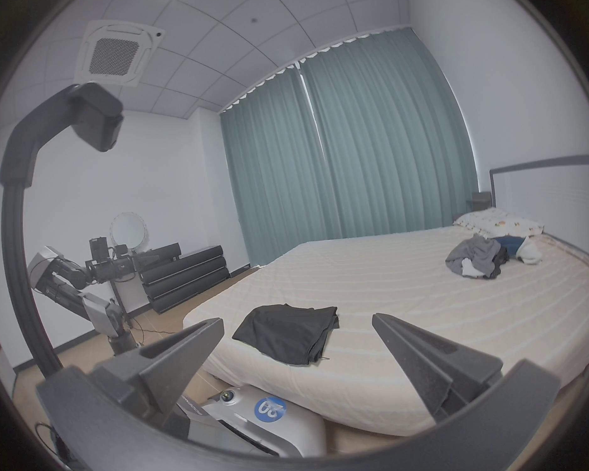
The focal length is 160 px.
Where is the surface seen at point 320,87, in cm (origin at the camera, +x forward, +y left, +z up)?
(162.2, -32.7, 187.6)

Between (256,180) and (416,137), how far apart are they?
2.169 metres

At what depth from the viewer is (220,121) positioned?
247.1 centimetres

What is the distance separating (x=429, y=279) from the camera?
539 millimetres

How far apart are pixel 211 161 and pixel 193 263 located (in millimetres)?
1623

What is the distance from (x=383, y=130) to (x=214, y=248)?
2716 mm

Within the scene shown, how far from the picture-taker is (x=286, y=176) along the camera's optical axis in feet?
7.024

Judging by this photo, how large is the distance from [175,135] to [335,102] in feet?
8.357

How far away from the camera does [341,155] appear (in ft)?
5.722

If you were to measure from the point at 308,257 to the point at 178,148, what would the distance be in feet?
9.072

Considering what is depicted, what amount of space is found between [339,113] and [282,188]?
1.220 m

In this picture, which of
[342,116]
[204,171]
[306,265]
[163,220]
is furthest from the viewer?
[204,171]

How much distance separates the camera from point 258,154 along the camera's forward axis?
7.455ft

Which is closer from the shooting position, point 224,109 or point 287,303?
point 287,303

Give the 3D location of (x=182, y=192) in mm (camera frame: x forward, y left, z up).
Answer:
(2239, 1785, 690)

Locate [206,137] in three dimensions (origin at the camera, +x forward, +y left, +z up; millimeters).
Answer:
(2249, 1445, 1630)

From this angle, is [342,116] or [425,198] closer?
[425,198]

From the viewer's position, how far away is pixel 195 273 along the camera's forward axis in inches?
78.91

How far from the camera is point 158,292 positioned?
5.008ft

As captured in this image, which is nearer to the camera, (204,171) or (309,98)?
(309,98)

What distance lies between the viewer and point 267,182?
7.533 ft

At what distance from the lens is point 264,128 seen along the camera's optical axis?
2128mm

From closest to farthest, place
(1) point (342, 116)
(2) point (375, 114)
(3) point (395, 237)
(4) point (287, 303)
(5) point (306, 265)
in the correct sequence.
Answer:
(4) point (287, 303)
(5) point (306, 265)
(3) point (395, 237)
(2) point (375, 114)
(1) point (342, 116)
